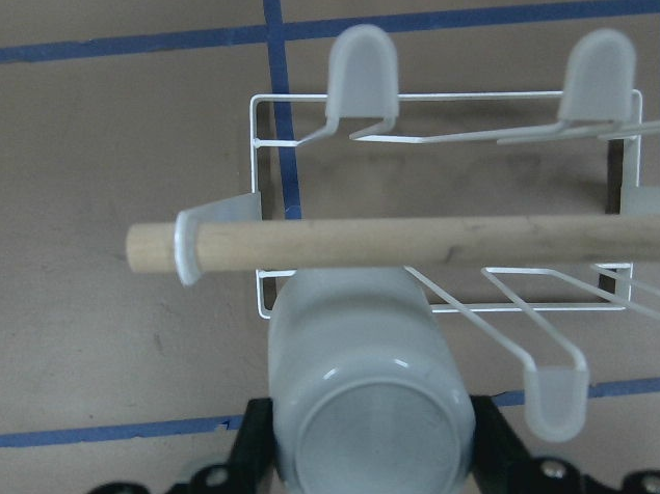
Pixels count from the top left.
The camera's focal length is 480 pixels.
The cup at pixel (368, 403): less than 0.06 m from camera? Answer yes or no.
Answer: No
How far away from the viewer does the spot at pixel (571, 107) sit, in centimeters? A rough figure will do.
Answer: 14 cm
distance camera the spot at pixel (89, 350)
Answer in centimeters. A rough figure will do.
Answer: 31 cm
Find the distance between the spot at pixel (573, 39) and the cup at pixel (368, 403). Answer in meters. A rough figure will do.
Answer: 0.26 m
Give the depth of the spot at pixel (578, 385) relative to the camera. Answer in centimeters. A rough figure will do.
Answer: 15 cm
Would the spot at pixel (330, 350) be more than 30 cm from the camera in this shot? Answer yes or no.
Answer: No
